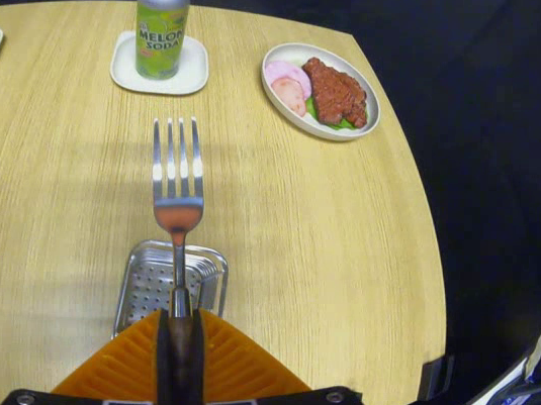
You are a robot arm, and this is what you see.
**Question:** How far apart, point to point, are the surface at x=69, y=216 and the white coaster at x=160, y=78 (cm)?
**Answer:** 25.4 centimetres or so.

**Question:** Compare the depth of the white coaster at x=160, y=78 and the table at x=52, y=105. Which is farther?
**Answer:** the white coaster

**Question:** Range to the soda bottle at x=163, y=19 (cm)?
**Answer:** 31.1 centimetres, roughly.

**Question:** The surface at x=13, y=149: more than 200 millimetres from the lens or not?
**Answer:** Yes.

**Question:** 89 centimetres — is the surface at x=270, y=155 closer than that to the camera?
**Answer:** Yes.

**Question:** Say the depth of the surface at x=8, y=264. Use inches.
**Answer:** The depth is 10.3 inches.

